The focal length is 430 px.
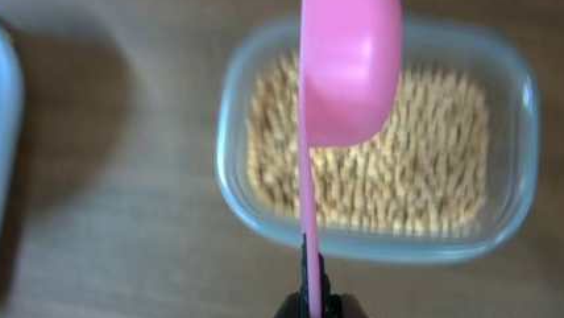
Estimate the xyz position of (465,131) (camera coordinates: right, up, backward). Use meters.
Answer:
(0.108, 0.016, -0.242)

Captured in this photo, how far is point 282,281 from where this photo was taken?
280 mm

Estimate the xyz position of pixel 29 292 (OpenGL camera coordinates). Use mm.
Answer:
(-169, -90, -304)

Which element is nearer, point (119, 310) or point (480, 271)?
point (480, 271)

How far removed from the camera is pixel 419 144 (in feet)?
0.810

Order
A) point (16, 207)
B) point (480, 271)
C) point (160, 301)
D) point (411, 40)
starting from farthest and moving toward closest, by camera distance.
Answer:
point (16, 207)
point (160, 301)
point (480, 271)
point (411, 40)

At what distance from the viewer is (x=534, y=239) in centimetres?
26.1

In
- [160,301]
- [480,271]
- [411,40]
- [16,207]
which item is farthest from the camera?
[16,207]

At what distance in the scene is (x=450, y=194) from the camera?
0.236 metres

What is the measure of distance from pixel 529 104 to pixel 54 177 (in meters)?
0.303

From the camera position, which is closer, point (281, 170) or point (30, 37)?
point (281, 170)

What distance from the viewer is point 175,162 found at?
0.986ft

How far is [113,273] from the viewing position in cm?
29.7

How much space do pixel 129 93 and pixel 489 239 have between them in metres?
0.251

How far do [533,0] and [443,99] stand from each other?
0.114 metres

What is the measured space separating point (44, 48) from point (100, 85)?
53mm

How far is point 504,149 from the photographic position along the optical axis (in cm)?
21.8

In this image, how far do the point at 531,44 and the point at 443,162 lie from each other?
0.381 ft

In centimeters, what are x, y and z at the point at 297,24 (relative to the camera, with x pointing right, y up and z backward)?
(0.8, 7.1, -22.5)

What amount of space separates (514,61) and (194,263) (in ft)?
0.747

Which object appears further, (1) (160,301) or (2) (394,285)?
(1) (160,301)

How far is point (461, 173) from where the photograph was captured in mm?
239

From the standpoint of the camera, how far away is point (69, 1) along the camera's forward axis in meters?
0.327
